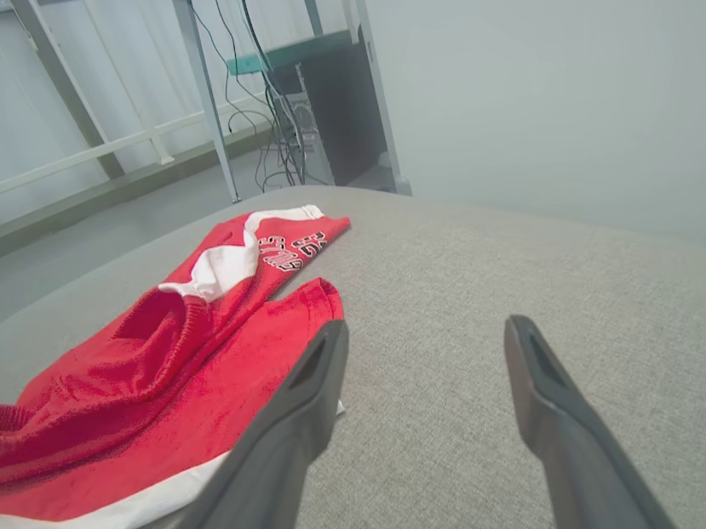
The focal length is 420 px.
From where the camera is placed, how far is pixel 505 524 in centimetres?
15.1

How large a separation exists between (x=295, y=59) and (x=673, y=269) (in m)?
1.467

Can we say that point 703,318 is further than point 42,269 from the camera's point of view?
No

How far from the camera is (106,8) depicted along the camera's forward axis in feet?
7.366

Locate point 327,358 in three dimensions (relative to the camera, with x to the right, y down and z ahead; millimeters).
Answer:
(-6, 21, 93)

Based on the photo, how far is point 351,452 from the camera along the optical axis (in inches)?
7.95

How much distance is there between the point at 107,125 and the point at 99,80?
212mm

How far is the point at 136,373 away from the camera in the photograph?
0.259 meters

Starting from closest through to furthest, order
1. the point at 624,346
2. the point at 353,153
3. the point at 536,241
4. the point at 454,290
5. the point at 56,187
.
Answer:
the point at 624,346 → the point at 454,290 → the point at 536,241 → the point at 353,153 → the point at 56,187

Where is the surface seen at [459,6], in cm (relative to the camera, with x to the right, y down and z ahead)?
(16.3, -39.7, 65.3)

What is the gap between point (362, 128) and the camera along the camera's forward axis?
1.783 m

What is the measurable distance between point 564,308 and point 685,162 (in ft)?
1.399

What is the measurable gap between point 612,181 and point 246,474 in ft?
2.216

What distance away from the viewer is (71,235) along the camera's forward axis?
6.902ft

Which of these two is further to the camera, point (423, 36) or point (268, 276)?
point (423, 36)

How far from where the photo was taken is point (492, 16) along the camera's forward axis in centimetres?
61.9

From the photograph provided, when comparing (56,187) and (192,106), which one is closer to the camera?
(56,187)

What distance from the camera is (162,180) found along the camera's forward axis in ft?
8.008

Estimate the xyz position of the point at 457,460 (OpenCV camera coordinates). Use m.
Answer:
(0.046, 0.089, 0.180)

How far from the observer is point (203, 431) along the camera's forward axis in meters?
0.232

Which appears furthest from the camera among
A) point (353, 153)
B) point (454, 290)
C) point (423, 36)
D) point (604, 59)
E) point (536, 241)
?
point (353, 153)

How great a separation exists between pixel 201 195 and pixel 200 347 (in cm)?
198.6

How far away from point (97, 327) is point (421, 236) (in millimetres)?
293
